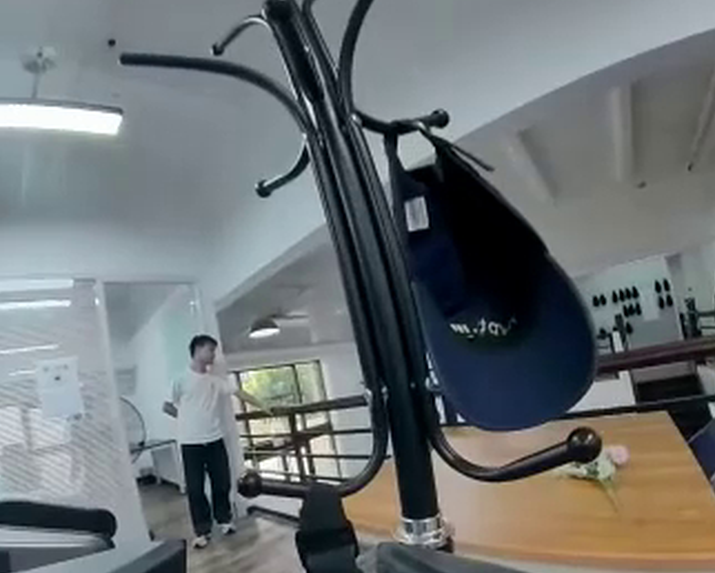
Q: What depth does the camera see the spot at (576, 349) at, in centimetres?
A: approx. 25.5 cm
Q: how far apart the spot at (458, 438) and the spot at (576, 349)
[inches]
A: approx. 49.5 in
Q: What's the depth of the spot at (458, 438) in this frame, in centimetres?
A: approx. 133.8 cm
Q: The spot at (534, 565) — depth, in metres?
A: approx. 0.450 m
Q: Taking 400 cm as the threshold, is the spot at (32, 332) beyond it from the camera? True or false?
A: false
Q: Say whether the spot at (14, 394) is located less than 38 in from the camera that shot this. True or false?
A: false
